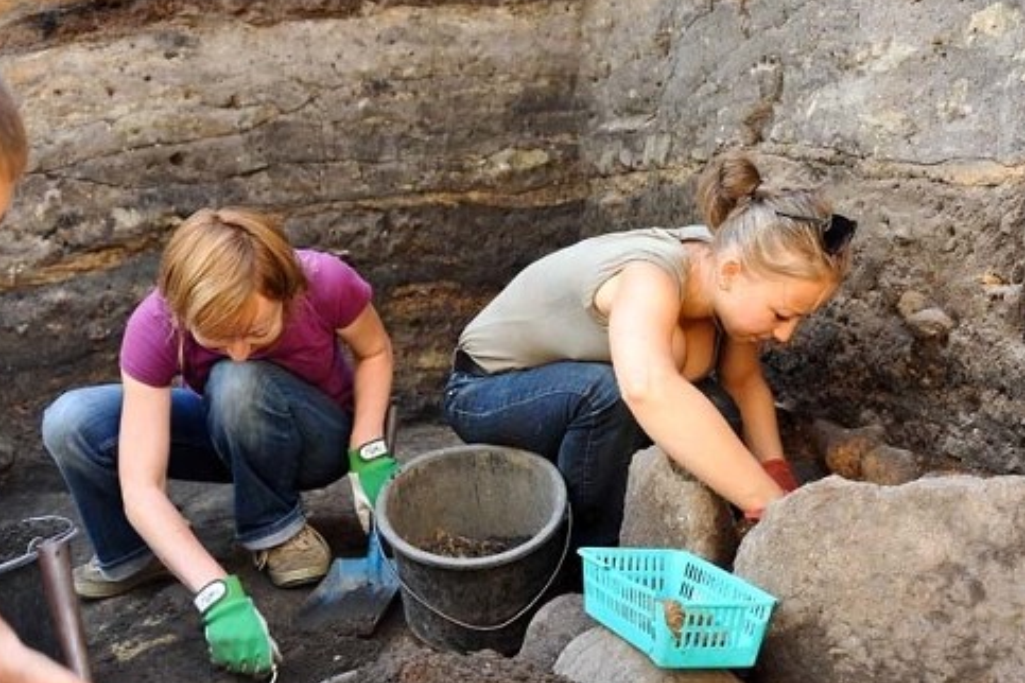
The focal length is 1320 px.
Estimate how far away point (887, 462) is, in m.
2.654
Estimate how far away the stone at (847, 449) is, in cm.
278.9
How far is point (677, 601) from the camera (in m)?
2.145
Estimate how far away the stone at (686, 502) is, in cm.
249.2
